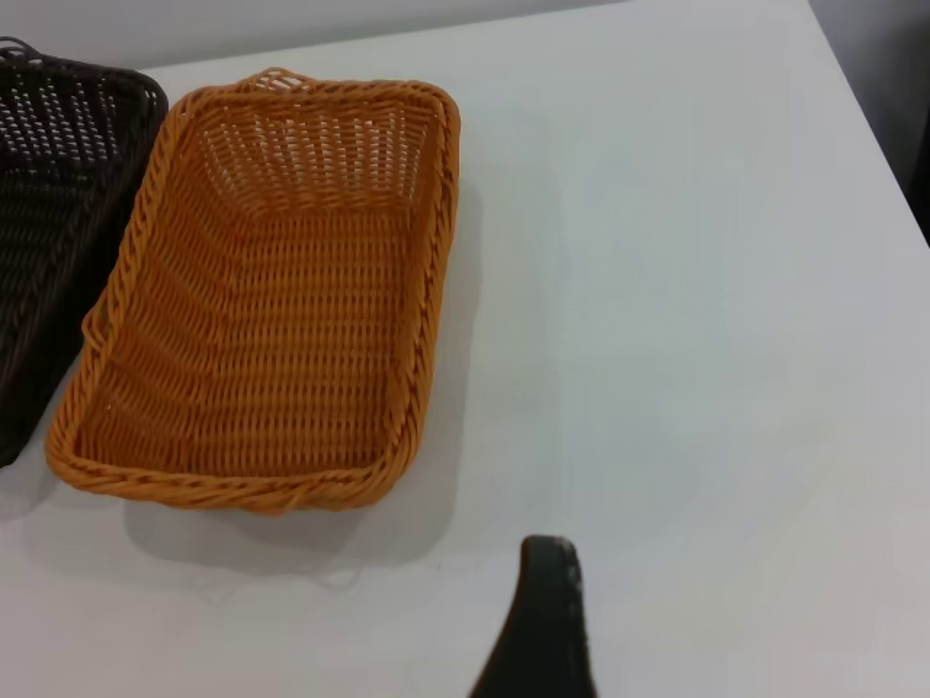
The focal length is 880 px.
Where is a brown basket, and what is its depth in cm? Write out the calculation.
Pixel: (262, 336)
Endpoints: (115, 267), (439, 316)
Apparent size = √((439 - 115)² + (316 - 267)²) = 328 px
Real size ≈ 19.6 cm
Depth = focal length × real size / apparent size = 880 × 19.6 / 328 = 52.6 cm
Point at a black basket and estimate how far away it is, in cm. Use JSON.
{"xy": [58, 189], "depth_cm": 67.2}
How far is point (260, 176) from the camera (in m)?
0.630
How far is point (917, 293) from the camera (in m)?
0.545
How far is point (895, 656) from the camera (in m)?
0.435
